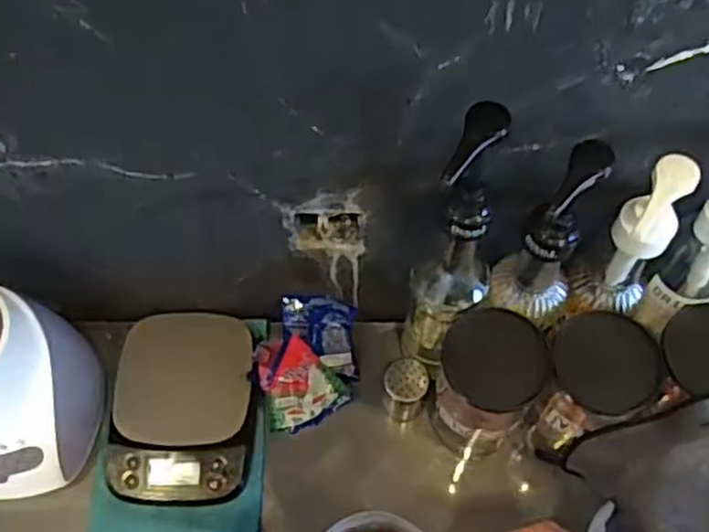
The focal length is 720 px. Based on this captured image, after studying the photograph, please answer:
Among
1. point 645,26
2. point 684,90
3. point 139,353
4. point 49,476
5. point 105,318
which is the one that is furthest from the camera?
point 139,353

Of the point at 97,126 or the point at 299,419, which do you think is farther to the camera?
the point at 299,419

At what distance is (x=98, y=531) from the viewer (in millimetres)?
724

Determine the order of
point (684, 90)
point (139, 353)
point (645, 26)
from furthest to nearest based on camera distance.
point (139, 353) > point (684, 90) > point (645, 26)

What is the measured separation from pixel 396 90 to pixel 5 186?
34.1 cm

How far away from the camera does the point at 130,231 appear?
2.185ft

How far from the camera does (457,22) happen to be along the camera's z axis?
17.70 inches

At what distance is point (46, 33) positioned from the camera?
463mm

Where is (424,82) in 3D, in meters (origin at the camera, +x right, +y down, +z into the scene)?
(0.048, -0.126, 0.498)

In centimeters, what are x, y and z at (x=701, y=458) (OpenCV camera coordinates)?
(25.8, 14.3, 54.1)

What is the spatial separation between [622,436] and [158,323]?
0.583m

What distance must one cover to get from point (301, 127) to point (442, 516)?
435mm

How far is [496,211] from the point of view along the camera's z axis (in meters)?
0.624

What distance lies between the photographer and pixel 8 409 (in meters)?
0.657

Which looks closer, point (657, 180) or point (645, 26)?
point (645, 26)

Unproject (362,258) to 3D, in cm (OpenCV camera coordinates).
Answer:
(0.8, -0.8, 71.0)

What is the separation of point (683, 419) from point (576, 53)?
297 millimetres

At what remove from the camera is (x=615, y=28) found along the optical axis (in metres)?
0.457

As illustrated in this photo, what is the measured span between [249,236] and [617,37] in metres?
0.362

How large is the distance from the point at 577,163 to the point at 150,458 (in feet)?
1.690

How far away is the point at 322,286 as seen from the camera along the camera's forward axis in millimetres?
755

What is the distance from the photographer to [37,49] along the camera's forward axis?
47.3 centimetres

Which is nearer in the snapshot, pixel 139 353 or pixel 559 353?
pixel 559 353
